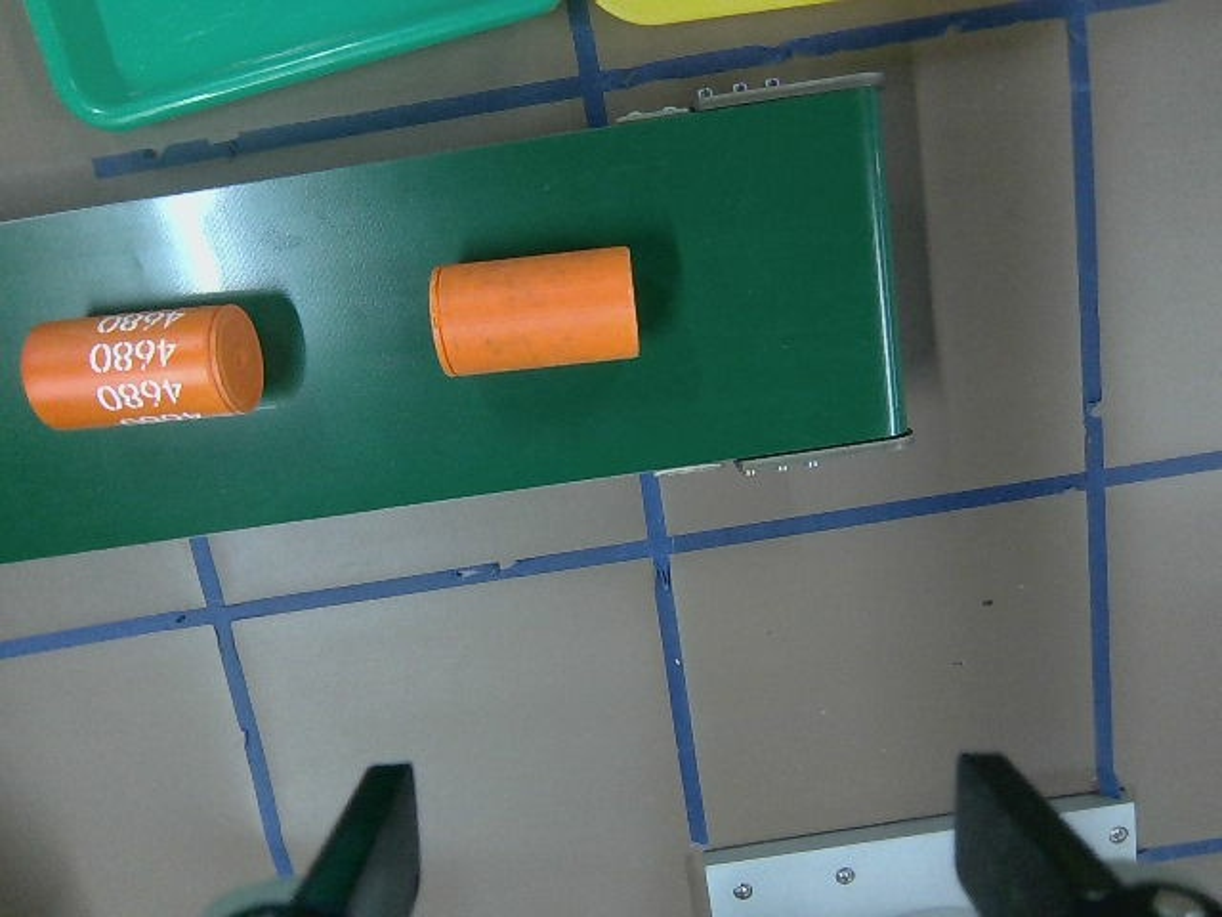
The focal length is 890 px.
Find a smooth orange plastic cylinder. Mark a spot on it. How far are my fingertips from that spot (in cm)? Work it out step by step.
Where the fingertips would meet: pixel (680, 778), depth ≈ 16.0 cm
Smooth orange plastic cylinder: pixel (541, 310), depth ≈ 35.4 cm
Ahead = object depth - fingertip depth = 35.4 - 16.0 = 19.4 cm
Right of the fingertips ≈ -4.1 cm
Down from the fingertips ≈ -11.7 cm
Straight-line distance = √(ahead² + right² + down²) = √(19.4² + (-4.1)² + (-11.7)²) = 23.0 cm
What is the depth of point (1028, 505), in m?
0.478
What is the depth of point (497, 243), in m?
0.380
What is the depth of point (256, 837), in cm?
52.1
